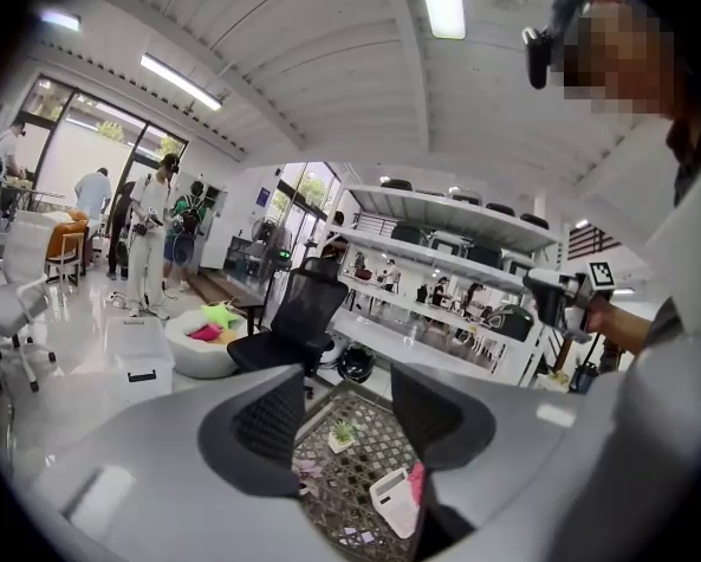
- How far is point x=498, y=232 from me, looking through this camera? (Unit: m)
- approx. 1.26 m
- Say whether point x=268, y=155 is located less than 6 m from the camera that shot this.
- yes
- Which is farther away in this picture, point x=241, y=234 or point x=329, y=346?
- point x=241, y=234
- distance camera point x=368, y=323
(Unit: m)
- approx. 1.82 m
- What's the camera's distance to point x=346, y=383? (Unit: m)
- approx. 0.71 m
